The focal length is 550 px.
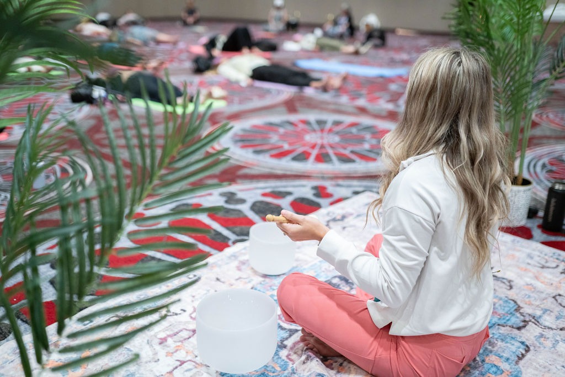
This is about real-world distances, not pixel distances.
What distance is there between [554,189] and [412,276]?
141cm

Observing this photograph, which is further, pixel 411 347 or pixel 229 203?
pixel 229 203

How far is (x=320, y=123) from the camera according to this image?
4051 millimetres

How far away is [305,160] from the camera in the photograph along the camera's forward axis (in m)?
3.21

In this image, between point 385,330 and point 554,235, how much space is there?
51.1 inches

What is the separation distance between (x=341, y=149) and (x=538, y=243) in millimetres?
1480

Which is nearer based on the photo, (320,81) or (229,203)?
(229,203)

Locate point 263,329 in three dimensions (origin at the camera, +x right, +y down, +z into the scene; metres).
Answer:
(-0.05, 0.34, 1.34)

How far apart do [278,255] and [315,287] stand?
38cm

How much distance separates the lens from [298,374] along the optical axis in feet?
4.66

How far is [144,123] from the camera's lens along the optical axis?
3.91 meters

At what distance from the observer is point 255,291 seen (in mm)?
1516

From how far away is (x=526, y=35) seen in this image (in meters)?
2.23

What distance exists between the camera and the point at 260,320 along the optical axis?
1.50 meters

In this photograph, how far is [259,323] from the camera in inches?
59.2

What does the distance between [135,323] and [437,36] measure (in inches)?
412

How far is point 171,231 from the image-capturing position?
2.46 feet

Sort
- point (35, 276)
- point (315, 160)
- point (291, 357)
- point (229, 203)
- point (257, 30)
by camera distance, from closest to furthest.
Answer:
point (35, 276)
point (291, 357)
point (229, 203)
point (315, 160)
point (257, 30)

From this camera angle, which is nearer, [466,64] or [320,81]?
[466,64]

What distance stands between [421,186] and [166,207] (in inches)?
62.3

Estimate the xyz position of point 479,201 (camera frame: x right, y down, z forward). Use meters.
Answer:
(0.42, 0.03, 1.19)

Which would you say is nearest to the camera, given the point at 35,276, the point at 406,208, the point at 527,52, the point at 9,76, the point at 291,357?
the point at 35,276

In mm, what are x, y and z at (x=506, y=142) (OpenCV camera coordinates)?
(601, -123, 1480)
